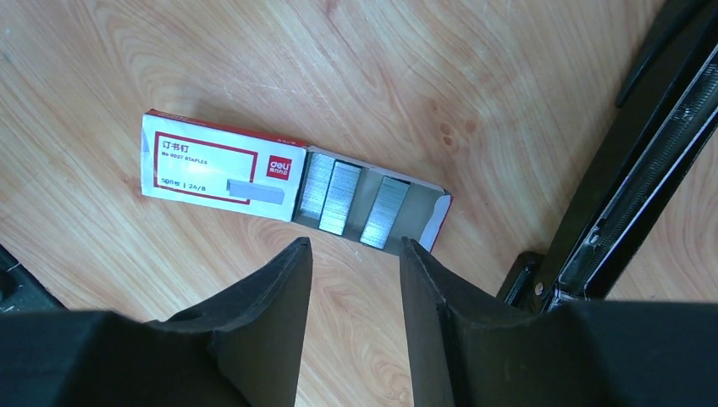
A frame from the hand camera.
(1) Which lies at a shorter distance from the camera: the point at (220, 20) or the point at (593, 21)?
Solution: It's the point at (593, 21).
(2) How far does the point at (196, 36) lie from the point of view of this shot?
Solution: Maybe 16.4 cm.
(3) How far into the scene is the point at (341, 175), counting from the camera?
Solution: I'd say 16.8 cm.
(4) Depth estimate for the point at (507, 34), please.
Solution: The depth is 14.3 cm.
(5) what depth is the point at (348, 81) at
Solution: It's about 16.0 cm away.
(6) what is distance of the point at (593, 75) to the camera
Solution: It's roughly 14.4 cm from the lens.
